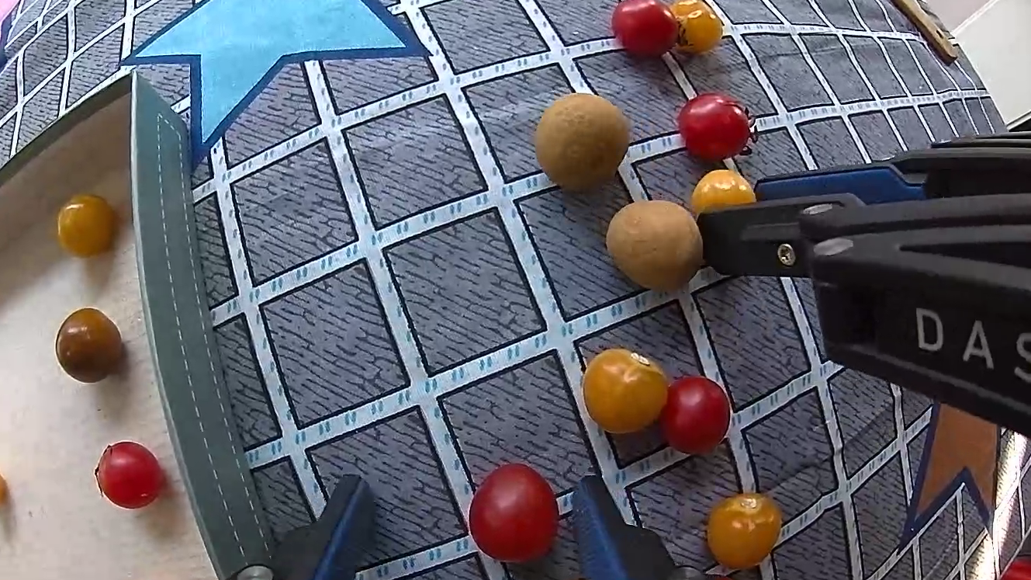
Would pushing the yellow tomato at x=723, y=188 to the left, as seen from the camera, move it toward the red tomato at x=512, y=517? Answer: Yes
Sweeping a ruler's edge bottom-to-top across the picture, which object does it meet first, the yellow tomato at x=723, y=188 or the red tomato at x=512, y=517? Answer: The red tomato
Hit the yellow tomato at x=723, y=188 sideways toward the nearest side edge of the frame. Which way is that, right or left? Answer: Right
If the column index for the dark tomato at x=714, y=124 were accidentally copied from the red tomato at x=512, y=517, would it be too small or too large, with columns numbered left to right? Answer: Too small
